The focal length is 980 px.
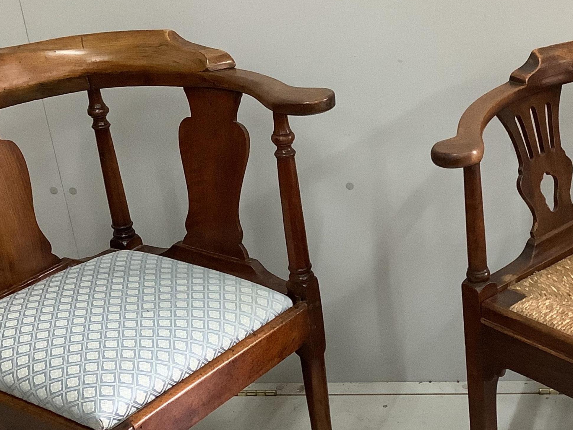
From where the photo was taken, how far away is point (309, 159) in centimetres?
208

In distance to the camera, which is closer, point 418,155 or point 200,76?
point 200,76

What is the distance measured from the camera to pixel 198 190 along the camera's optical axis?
180cm

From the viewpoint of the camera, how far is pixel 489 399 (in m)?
1.67

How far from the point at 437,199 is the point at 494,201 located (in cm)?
12

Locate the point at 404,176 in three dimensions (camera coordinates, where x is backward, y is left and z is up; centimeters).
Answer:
(-206, -25, 8)

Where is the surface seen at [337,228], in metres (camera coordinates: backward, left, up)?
(-2.13, -0.11, -0.03)

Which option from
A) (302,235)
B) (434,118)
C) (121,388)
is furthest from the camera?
(434,118)

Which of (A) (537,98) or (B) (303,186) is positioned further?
(B) (303,186)

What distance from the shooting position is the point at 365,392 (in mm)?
2244

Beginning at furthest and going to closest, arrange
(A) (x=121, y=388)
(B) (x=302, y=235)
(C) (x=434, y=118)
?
(C) (x=434, y=118) > (B) (x=302, y=235) > (A) (x=121, y=388)

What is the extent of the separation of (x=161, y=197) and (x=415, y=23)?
67cm

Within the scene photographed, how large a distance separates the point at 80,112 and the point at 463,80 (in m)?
0.81

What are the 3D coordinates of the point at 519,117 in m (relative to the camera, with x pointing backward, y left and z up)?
(-1.67, -0.40, 0.17)

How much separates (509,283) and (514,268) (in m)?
0.05

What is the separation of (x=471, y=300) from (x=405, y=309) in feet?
2.01

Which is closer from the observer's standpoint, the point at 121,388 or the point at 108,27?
the point at 121,388

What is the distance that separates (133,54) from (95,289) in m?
0.44

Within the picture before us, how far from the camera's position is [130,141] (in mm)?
2140

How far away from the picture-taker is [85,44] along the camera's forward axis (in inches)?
71.7

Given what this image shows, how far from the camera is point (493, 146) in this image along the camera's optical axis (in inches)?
78.5

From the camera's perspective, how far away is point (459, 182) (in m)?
2.05

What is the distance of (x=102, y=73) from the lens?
183 cm
